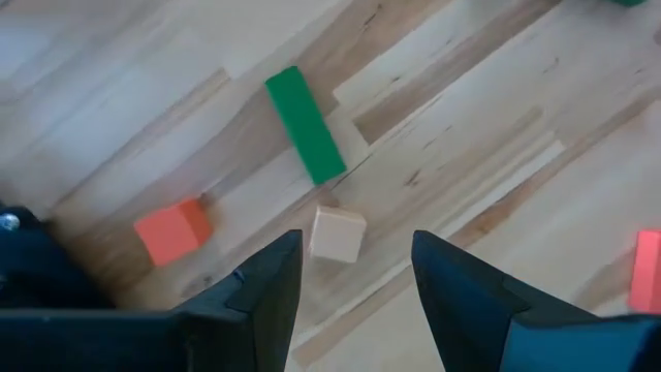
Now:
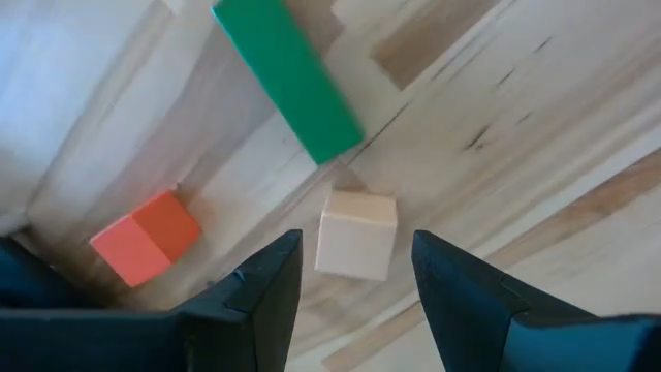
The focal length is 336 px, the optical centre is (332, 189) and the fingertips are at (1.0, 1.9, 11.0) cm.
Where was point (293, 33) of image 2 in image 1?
[312, 101]
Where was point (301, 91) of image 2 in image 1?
[311, 135]
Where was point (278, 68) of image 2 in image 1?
[299, 120]
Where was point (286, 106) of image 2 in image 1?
[301, 142]
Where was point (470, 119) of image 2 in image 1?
[408, 166]
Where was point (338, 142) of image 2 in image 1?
[330, 170]
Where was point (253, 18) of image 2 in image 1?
[289, 89]
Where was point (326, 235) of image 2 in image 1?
[321, 226]
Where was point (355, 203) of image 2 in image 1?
[338, 211]
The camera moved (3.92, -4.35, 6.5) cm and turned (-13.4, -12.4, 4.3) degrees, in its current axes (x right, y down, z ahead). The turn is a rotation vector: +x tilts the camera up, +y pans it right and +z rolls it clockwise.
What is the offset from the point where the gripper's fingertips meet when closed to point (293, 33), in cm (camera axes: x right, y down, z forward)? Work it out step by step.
In image 1: (312, 101)
Lens distortion: small
With the camera's turn undone = (312, 101) rotated by (13.4, 12.4, -4.3) degrees = (377, 7)
Parallax in x = 377 − 293 = 84 px
Pixels from centre = 377 − 332 = 45 px
Depth = (focal length × move right − pixels from centre × move ahead) / parallax = (336 × 3.92 − 45 × 6.5) / 84 = (1317.12 − 292.5) / 84 = 1024.62 / 84 = 12.2 cm
Right of the camera = (x − centre x) × depth / focal length = (293 − 332) × 12.2 / 336 = -1.4 cm
Down from the camera = (y − centre y) × depth / focal length = (33 − 189) × 12.2 / 336 = -5.7 cm
Offset = (right, down, depth) − fingertips = (-1.4, -5.7, 12.2) − (1.0, 1.9, 11.0) = (-2.4, -7.6, 1.2) cm
Would the fingertips close on that exact spot? no
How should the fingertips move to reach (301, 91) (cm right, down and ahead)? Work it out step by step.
In image 1: (311, 135)
Lens distortion: small
With the camera's turn undone = (311, 135) rotated by (13.4, 12.4, -4.3) degrees = (378, 48)
Parallax in x = 378 − 301 = 77 px
Pixels from centre = 378 − 332 = 46 px
Depth = (focal length × move right − pixels from centre × move ahead) / parallax = (336 × 3.92 − 46 × 6.5) / 77 = (1317.12 − 299) / 77 = 1018.12 / 77 = 13.2 cm
Right of the camera = (x − centre x) × depth / focal length = (301 − 332) × 13.2 / 336 = -1.2 cm
Down from the camera = (y − centre y) × depth / focal length = (91 − 189) × 13.2 / 336 = -3.8 cm
Offset = (right, down, depth) − fingertips = (-1.2, -3.8, 13.2) − (1.0, 1.9, 11.0) = (-2.2, -5.7, 2.2) cm
Would the fingertips close on that exact spot? no
